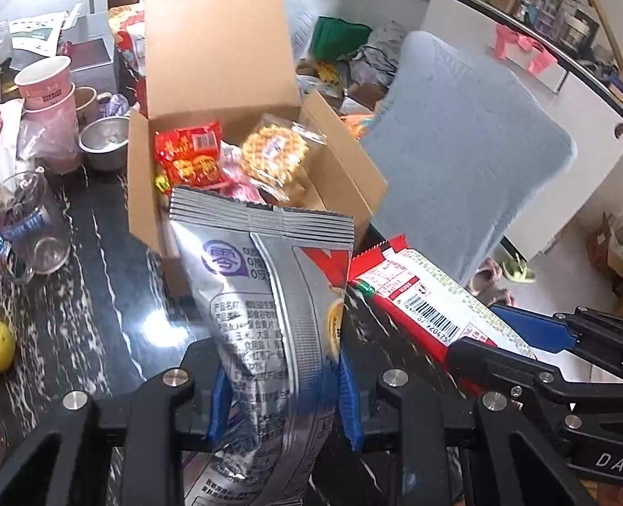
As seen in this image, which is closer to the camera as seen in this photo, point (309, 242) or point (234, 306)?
point (234, 306)

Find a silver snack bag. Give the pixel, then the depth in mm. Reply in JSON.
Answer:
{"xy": [269, 327], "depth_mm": 83}

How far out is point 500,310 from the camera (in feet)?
0.545

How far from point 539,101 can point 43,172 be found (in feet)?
5.371

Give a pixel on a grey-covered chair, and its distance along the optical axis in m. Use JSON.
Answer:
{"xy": [464, 151], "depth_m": 0.633}

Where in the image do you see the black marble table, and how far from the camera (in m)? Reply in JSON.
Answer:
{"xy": [107, 294], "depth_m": 0.338}

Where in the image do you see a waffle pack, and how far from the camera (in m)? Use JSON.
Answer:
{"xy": [277, 154], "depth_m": 0.418}

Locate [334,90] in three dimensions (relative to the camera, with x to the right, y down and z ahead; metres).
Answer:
(0.157, -1.004, 1.925)

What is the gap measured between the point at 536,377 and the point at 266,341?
10.2 cm

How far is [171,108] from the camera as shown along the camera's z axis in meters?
0.402

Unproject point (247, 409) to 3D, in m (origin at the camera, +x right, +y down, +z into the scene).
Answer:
(-0.015, 0.039, 0.076)

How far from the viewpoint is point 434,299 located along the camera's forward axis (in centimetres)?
15.8

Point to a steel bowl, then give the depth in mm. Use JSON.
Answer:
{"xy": [105, 140], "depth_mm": 446}

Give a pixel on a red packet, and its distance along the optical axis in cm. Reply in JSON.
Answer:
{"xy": [189, 154], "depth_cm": 37.3}

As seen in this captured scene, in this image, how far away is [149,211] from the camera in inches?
11.82

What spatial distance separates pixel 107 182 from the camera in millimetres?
426

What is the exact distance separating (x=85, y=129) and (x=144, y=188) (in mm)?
232

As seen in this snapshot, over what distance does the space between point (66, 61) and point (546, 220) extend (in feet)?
5.976

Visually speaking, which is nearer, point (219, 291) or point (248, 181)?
point (219, 291)

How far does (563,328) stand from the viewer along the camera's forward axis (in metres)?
0.142

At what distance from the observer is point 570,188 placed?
118.1cm

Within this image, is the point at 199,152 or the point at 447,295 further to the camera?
the point at 199,152

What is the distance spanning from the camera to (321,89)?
189.7 cm
